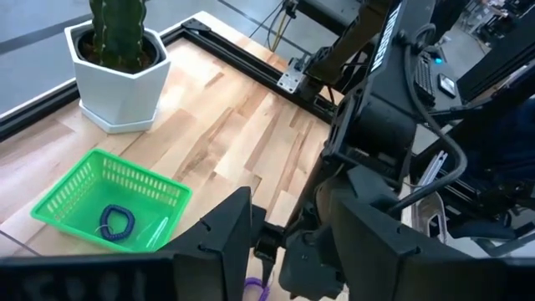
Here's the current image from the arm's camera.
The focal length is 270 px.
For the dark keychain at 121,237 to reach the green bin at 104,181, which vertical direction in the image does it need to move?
Up.
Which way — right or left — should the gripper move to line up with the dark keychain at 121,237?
Left.
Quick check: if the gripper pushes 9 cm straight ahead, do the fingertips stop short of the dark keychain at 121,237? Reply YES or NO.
YES.
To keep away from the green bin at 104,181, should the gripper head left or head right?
Right.
